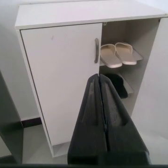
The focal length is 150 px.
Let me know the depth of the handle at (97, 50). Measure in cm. Roughly 48.4 cm from the viewpoint.
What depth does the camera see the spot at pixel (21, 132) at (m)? The camera is 0.912 m from the spot at pixel (21, 132).
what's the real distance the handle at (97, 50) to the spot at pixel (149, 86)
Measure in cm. Roughly 31.0 cm.
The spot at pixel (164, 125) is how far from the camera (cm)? It's 73.0 cm away.
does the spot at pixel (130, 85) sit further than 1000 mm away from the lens Nope
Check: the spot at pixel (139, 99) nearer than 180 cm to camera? Yep
